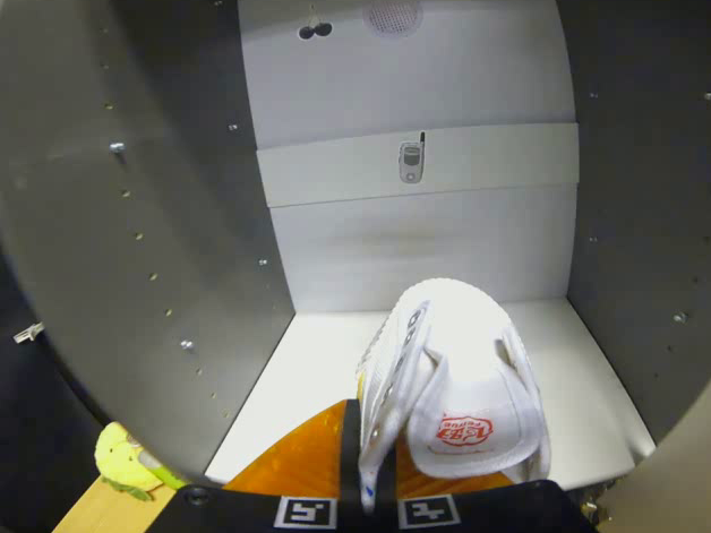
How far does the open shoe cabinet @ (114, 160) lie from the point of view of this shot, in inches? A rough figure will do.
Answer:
7in
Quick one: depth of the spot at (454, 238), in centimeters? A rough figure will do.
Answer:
39cm
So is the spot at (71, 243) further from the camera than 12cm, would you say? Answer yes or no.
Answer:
yes
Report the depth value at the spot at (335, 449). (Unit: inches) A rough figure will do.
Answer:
4in
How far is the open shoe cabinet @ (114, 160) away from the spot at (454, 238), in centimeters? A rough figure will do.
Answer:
33cm
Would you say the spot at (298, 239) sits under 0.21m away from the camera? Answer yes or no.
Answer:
no
